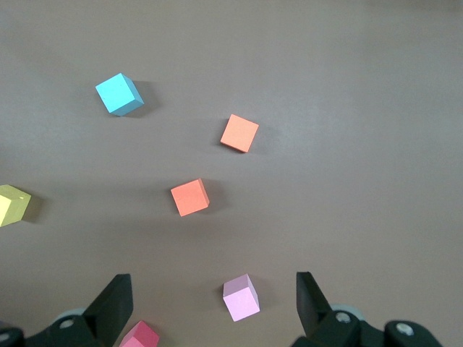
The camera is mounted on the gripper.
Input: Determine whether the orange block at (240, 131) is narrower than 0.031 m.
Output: No
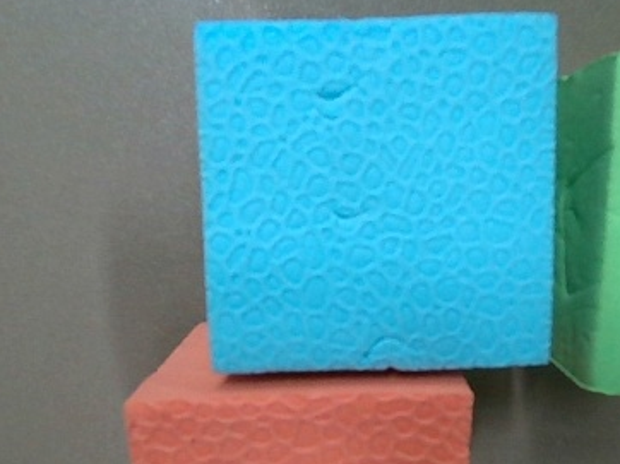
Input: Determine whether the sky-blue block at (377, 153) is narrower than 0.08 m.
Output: Yes
